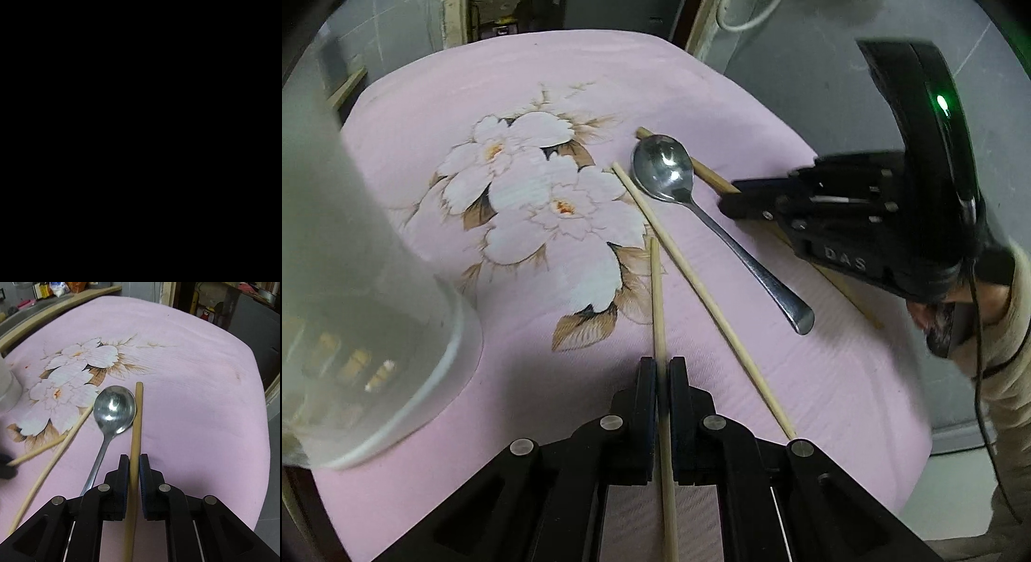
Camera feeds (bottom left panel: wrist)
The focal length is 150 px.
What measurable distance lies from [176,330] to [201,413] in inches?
7.10

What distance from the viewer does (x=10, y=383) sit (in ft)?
0.435

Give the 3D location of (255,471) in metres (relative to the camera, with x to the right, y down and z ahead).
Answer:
(0.118, 0.050, 0.113)

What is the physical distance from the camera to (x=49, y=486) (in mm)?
104

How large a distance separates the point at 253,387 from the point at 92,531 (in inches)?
9.86

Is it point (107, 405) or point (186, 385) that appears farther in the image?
point (186, 385)

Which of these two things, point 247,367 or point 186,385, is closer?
point 186,385

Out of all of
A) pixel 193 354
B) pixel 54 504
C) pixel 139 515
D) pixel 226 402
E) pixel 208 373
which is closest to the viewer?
pixel 54 504

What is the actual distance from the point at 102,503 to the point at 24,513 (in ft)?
0.309

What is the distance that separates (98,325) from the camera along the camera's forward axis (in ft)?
0.773

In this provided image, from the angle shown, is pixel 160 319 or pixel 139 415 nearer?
pixel 139 415

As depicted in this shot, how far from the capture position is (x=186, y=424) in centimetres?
13.9

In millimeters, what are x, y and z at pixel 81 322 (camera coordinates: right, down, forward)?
(-119, -210, 247)

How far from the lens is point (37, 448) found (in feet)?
0.392

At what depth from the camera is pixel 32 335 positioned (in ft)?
0.769

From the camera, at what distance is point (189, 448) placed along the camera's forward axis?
0.127 meters

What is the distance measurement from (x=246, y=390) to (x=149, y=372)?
14.0cm

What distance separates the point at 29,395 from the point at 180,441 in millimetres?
180

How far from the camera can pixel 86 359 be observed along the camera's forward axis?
17.9 centimetres

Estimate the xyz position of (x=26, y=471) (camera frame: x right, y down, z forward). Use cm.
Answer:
(-10.6, 4.8, 10.6)

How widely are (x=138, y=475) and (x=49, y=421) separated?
0.104 meters

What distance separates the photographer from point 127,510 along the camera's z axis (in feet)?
0.324

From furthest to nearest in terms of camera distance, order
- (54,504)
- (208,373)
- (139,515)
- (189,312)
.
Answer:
(189,312)
(208,373)
(139,515)
(54,504)
